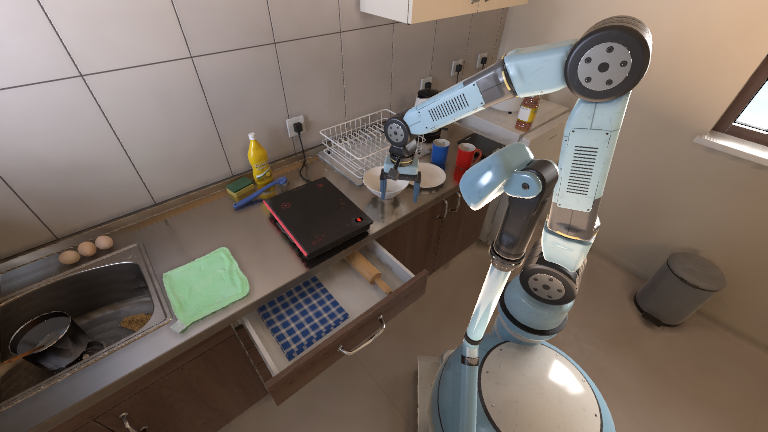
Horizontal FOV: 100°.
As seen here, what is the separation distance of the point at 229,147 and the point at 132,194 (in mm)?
377

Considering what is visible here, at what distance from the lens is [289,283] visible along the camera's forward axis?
1038 mm

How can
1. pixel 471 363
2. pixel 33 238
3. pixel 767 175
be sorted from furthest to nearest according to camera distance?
pixel 767 175 > pixel 33 238 > pixel 471 363

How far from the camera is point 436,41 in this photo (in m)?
1.766

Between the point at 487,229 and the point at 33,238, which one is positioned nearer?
the point at 33,238

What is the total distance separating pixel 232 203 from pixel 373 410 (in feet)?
3.636

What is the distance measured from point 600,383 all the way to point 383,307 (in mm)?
1307

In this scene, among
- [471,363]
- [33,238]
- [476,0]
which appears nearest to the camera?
[471,363]

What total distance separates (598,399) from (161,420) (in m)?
1.346

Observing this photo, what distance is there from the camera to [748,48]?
1.357 m

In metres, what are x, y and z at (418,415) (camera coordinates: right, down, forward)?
(0.143, 0.826, 1.346)

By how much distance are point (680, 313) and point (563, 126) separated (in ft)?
3.881

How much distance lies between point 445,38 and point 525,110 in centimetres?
60.2

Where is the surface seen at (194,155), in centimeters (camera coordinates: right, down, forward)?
(-73.0, -23.3, 125.2)

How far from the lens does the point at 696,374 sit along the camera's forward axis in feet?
5.355

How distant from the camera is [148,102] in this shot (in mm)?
1071

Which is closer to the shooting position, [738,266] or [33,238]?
[33,238]

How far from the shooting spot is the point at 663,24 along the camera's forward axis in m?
1.521

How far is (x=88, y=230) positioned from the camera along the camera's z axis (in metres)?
1.138

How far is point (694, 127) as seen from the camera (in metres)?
1.589

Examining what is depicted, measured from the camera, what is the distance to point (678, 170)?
67.24 inches

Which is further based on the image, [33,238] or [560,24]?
[560,24]

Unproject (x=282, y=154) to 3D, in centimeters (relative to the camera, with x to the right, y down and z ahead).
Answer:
(-47.0, -28.5, 150.5)
